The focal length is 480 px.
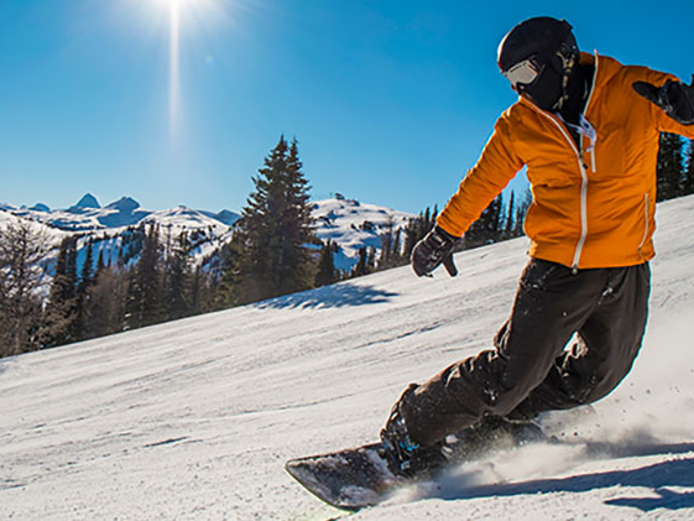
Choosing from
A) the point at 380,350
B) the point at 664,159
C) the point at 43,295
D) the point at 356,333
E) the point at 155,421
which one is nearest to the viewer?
the point at 155,421

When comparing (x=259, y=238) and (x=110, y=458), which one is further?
(x=259, y=238)

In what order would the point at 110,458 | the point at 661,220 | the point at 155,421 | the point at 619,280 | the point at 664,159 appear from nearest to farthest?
the point at 619,280
the point at 110,458
the point at 155,421
the point at 661,220
the point at 664,159

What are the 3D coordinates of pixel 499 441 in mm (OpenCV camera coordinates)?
(708, 845, 2263)

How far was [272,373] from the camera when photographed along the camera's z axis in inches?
197

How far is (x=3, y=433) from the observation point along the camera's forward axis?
14.5 feet

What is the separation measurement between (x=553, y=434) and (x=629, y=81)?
1596 mm

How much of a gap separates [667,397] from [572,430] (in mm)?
567

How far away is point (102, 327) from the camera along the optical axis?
4432cm

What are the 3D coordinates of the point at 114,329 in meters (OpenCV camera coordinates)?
(-21.29, 6.35, 43.09)

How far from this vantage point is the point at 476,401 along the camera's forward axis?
2.01m

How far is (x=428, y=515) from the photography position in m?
1.60

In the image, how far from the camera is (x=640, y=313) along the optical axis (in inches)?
81.3

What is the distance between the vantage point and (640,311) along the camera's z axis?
2.06 metres

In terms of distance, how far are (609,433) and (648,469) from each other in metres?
0.67

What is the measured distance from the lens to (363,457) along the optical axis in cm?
216

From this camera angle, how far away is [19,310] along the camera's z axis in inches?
824

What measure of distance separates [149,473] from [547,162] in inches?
106

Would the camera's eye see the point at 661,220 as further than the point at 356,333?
Yes

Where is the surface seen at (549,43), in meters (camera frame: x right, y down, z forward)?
(0.80, -0.86, 1.92)

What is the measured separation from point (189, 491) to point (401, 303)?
5519mm

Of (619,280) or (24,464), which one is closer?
(619,280)

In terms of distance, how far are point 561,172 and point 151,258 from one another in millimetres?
42887
